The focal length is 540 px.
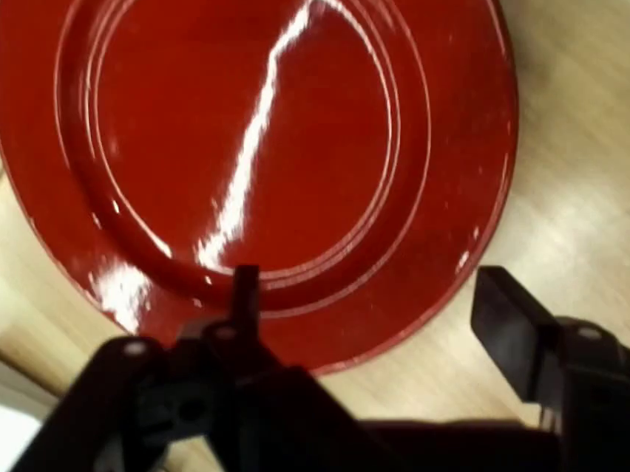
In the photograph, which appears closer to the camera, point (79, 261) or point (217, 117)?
point (217, 117)

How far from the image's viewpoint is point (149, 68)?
26.8 cm

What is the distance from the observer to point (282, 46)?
250mm

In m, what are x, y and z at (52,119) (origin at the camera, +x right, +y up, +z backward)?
(-0.140, 0.063, -0.280)

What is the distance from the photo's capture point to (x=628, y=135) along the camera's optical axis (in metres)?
0.235

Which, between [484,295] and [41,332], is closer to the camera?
[484,295]

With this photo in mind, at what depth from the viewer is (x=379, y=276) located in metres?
0.269

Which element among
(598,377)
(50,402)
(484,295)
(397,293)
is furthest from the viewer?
(50,402)

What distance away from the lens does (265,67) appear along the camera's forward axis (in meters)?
0.255

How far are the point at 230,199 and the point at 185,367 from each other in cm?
17.6

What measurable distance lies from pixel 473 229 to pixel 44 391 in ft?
1.062

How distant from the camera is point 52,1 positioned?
0.254m

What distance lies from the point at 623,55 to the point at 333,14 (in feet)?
0.386

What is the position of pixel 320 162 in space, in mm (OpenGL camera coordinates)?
(2, 36, -265)

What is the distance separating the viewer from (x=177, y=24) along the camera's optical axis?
0.257m

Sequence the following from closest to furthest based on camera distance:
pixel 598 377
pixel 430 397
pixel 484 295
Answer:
pixel 598 377, pixel 484 295, pixel 430 397

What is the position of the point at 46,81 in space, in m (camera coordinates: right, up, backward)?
(-0.139, 0.080, -0.271)

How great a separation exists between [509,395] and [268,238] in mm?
149

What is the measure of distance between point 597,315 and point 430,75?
5.37 inches

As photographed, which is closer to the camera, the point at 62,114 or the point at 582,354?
the point at 582,354

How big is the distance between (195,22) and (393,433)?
222 millimetres

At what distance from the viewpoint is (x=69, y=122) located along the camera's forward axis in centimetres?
28.3

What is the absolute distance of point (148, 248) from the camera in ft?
1.000
